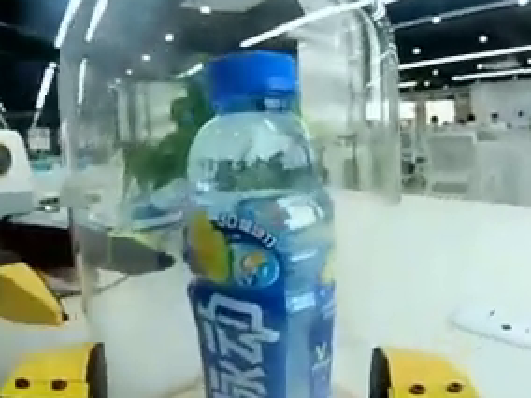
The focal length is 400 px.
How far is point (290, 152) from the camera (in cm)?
15.9
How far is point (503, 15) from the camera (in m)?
3.866
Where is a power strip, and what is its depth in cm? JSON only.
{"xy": [483, 320], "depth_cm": 31.9}
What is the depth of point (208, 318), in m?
0.161
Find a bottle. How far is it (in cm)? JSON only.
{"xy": [258, 204], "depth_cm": 15.2}
